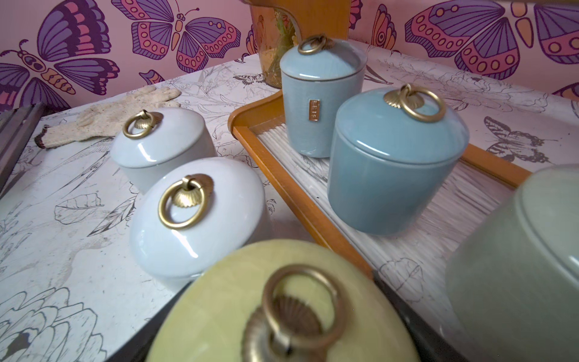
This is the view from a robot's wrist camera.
In pixel coordinates with the origin at the top-left and y increasing downward, which has the larger y value: the gold plaque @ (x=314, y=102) or the sage green tea canister @ (x=513, y=268)? -> the sage green tea canister
If columns are counted from the image's right edge, is the gold plaque's column number minus the blue canister @ (x=401, y=138)'s negative or positive? -> positive
Someone ordered these by distance from the lens, farthest first: the gold plaque, then the blue canister @ (x=401, y=138). Is that correct or wrong? -> correct
Would sliding the pale glove rightward in the image start closing the horizontal gap to the gold plaque? -> yes
Is the sign of range_to(the gold plaque) minus range_to(the pale glove) positive or negative? -> negative
For someone standing across from the camera and looking straight back at it, is the pale glove to the right or left of the sage green tea canister @ (x=513, y=268)? -> right
